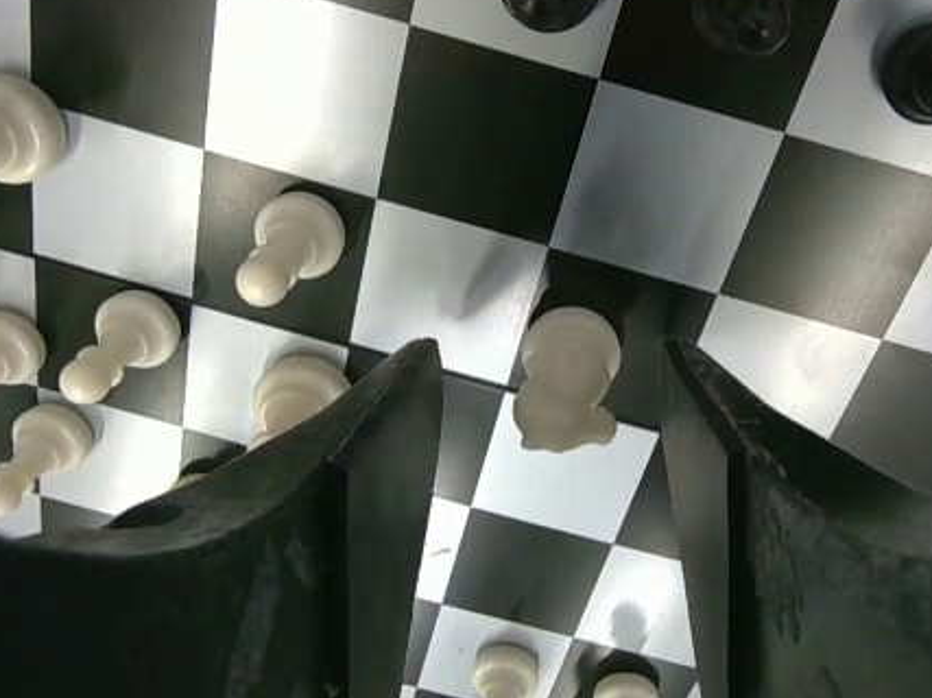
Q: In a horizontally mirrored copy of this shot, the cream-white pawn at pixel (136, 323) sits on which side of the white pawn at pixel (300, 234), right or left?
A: Right
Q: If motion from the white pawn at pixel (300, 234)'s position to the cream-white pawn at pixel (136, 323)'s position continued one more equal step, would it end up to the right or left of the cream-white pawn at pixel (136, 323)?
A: Left
